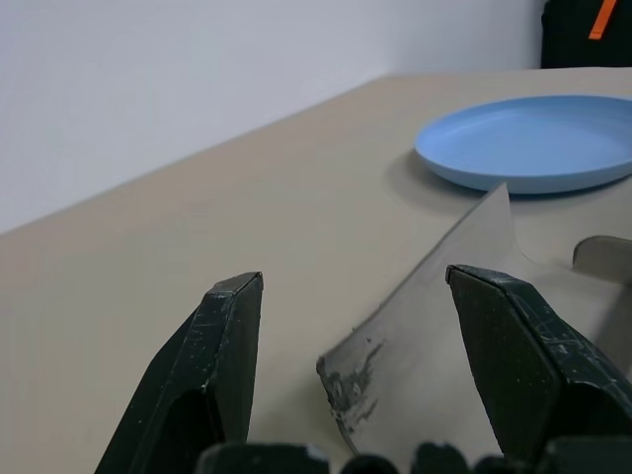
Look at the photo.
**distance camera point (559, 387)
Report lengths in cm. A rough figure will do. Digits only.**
6

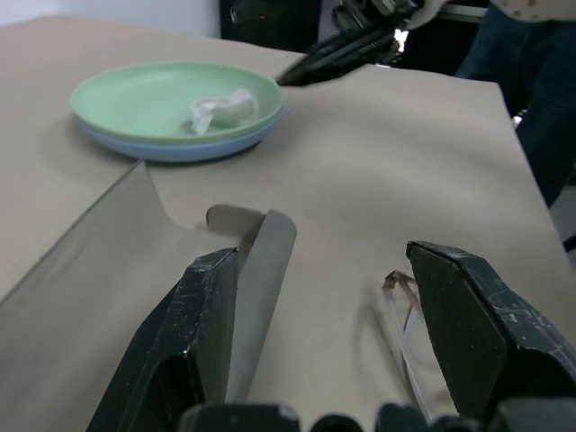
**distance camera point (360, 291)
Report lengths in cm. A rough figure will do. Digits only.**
20

